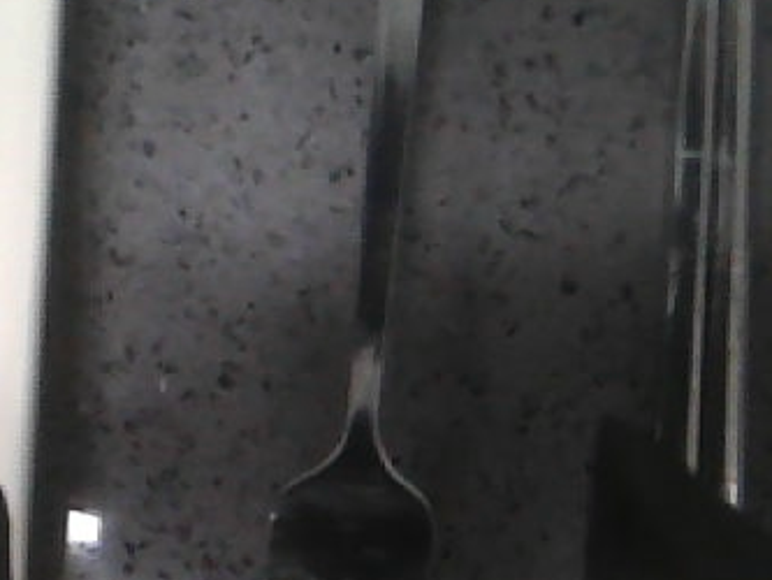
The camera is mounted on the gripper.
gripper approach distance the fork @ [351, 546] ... 2 inches.
